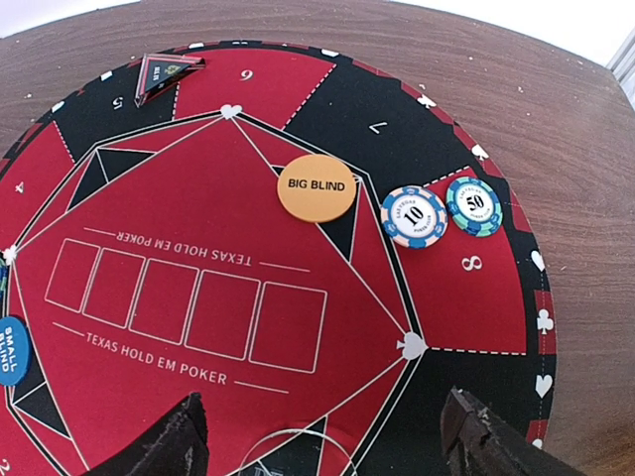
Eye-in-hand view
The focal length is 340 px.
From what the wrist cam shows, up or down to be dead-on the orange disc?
up

